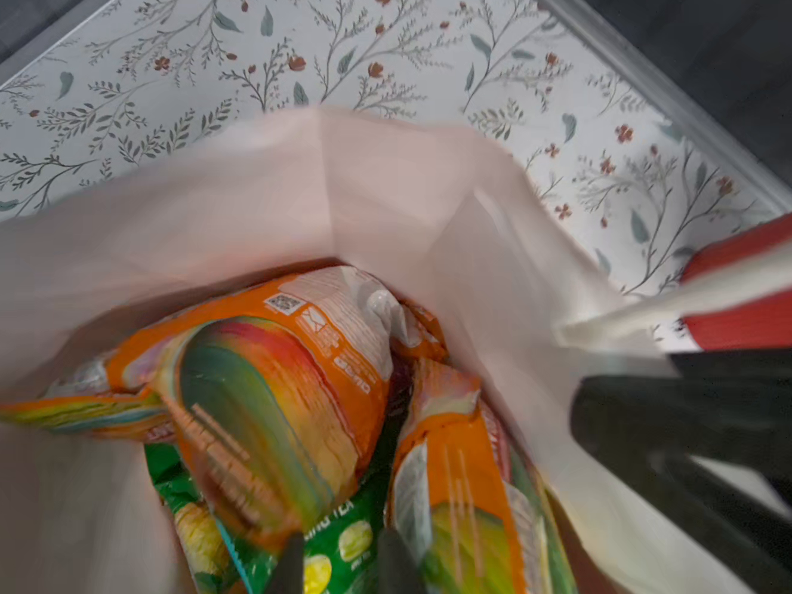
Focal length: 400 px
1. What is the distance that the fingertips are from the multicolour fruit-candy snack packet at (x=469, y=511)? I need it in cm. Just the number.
3.2
